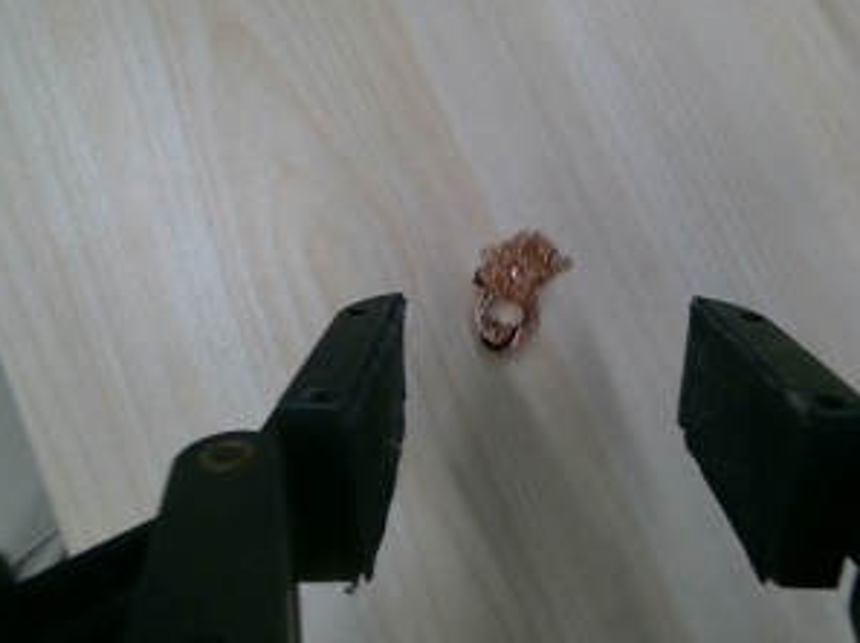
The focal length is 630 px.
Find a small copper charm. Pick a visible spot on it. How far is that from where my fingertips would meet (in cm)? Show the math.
Where the fingertips would meet: at (532, 331), depth ~ 11.2 cm
Small copper charm: at (522, 262), depth ~ 13.2 cm
Forward = object depth - fingertip depth = 13.2 - 11.2 = 2.0 cm
Right of the fingertips ~ 0.0 cm
Down from the fingertips ~ -1.3 cm
Total distance = sqrt(forward**2 + right**2 + down**2) = sqrt(2.0**2 + 0.0**2 + (-1.3)**2) = 2.4 cm
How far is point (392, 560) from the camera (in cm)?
12.8
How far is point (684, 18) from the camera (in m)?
0.142
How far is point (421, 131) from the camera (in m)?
0.138
